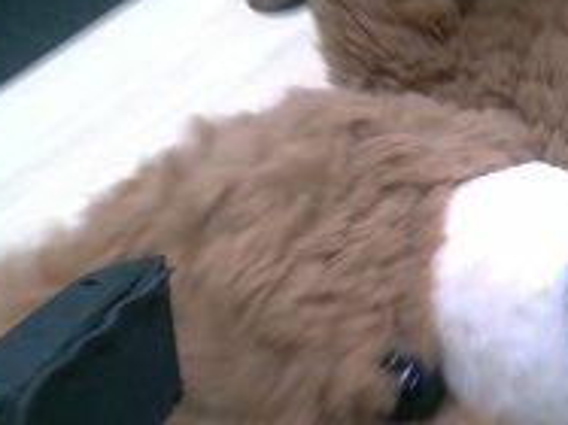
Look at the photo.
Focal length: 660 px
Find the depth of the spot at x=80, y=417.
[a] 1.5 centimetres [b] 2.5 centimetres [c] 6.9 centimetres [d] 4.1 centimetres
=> c
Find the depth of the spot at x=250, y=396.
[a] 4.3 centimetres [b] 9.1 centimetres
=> b
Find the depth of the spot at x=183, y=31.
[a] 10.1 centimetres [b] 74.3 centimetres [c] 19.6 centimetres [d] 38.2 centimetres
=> d
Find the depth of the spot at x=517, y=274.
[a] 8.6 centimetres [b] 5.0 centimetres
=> a
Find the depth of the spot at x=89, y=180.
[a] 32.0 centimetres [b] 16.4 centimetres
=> a
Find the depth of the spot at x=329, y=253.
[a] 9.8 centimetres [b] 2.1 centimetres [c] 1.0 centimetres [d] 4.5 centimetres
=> a
